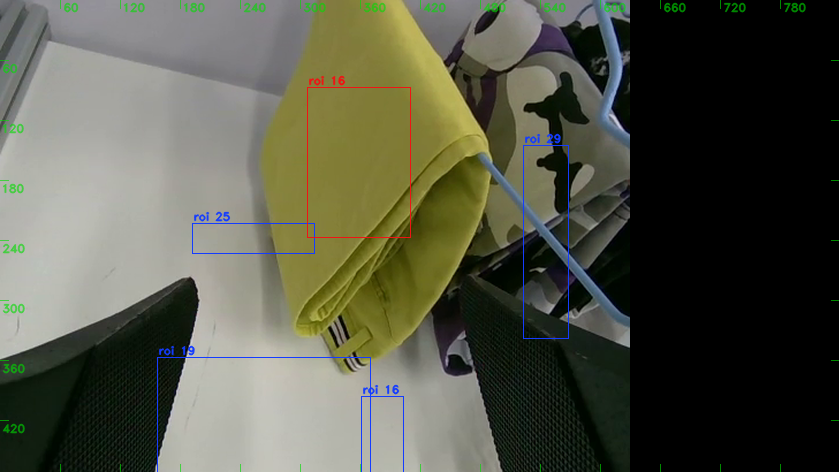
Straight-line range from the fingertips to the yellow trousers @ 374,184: 15.5 cm.
